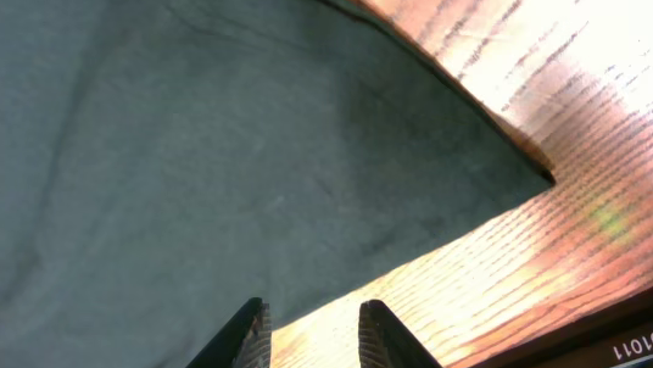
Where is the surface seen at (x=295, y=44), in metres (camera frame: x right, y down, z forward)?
(-0.010, -0.047, 0.131)

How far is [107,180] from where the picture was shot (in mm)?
189

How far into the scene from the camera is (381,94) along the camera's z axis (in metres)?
0.138

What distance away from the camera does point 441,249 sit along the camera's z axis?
0.183 m

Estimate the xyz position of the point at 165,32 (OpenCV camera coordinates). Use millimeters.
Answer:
(-56, -53, 135)

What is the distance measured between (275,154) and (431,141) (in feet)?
0.203

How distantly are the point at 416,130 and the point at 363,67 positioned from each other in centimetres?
3.1

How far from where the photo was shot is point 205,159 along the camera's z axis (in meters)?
0.170

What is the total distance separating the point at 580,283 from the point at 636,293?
22 mm

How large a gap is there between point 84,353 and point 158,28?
32.2 centimetres

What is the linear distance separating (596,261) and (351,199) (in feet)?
0.356

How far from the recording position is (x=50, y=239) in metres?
0.231

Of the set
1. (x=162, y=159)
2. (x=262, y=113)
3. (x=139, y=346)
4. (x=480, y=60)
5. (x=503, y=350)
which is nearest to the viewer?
(x=480, y=60)

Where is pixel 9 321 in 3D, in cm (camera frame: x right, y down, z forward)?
(-26.2, 11.3, 31.7)

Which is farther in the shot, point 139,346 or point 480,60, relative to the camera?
point 139,346

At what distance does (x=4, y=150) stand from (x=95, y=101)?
7.1 centimetres

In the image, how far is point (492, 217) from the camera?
166 millimetres

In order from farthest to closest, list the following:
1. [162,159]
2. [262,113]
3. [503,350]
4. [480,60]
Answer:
[503,350] > [162,159] > [262,113] > [480,60]

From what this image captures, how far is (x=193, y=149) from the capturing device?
167 mm

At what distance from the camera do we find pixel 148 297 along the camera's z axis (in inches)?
10.08

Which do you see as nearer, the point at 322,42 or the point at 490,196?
the point at 322,42

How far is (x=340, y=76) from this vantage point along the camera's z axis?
0.445ft
